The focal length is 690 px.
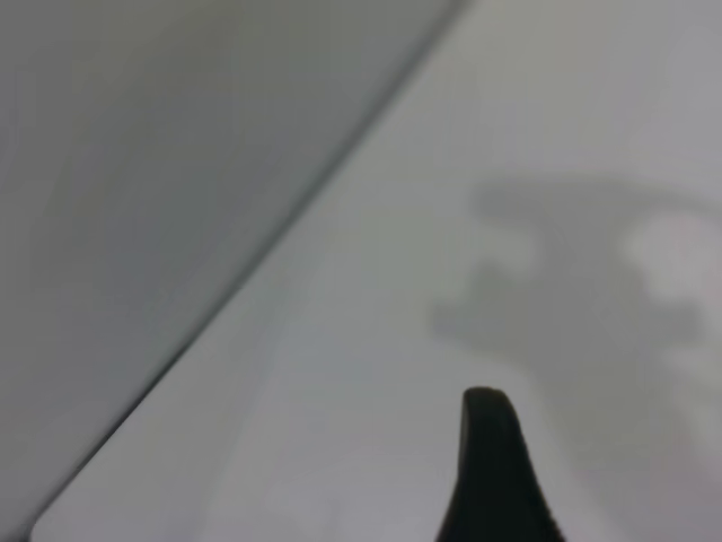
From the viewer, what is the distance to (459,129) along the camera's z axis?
465 millimetres

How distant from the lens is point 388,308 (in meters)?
0.487

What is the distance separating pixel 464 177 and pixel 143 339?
0.259 metres

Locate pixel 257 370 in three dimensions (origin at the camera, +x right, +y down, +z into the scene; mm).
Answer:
(-84, 69, 521)

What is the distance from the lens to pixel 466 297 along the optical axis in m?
0.467

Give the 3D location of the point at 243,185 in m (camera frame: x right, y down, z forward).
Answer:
(-0.083, -0.062, 0.459)

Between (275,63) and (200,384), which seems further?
(200,384)

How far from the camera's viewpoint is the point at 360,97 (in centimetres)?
47.8

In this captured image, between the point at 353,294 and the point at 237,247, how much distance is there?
0.092 m

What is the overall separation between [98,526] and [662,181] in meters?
0.501

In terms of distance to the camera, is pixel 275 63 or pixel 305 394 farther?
pixel 305 394

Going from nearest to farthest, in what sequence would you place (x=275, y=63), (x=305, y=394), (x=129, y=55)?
(x=129, y=55), (x=275, y=63), (x=305, y=394)

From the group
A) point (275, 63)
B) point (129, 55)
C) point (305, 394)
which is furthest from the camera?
point (305, 394)

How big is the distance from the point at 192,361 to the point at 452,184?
0.799ft

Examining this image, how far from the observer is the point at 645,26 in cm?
42.6

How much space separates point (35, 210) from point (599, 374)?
0.345m

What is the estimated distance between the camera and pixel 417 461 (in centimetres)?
48.5

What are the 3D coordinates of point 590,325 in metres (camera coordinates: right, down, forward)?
(0.143, 0.030, 0.447)

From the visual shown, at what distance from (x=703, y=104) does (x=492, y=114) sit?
4.92 inches

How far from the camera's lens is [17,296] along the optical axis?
393mm

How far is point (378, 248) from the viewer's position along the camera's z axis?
48.8 cm

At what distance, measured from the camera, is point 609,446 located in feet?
1.467

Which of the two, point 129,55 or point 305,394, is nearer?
point 129,55
